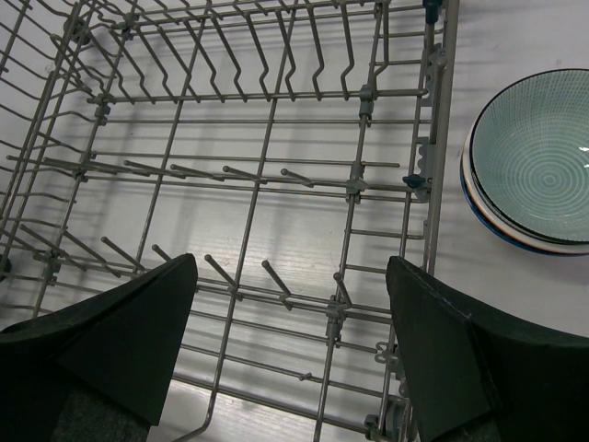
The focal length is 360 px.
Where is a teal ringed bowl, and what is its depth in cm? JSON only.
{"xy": [538, 152], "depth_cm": 25.5}
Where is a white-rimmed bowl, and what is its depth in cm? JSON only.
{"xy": [479, 204], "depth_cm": 23.4}
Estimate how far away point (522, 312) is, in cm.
26.5
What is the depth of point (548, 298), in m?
0.262
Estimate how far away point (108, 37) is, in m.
0.474
